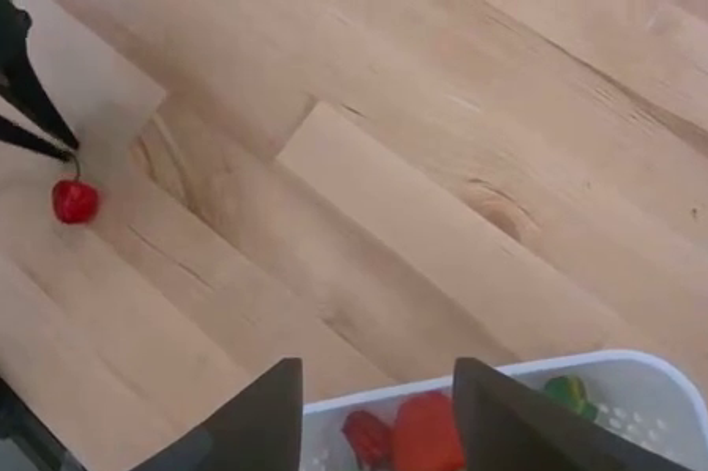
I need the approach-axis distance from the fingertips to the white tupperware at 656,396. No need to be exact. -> Approximately 45 mm
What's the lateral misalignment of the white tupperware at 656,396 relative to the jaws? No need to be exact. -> Right: 93 mm
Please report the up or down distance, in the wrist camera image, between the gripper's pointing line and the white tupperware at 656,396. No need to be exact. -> Down: 35 mm
